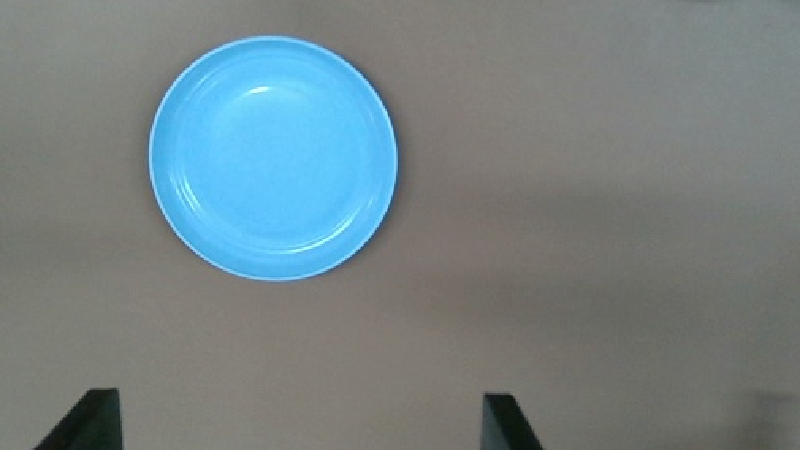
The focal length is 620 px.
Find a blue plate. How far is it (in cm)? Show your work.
Location: (271, 135)
Endpoints: (149, 158), (396, 158)
Apparent size = 396 − 149 = 247 px
True size ≈ 20.0 cm
Distance from the camera = focal length × true size / apparent size = 620 × 20.0 / 247 = 50.2 cm
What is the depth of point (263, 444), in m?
0.568
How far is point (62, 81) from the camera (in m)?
0.502
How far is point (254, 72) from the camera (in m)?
0.491
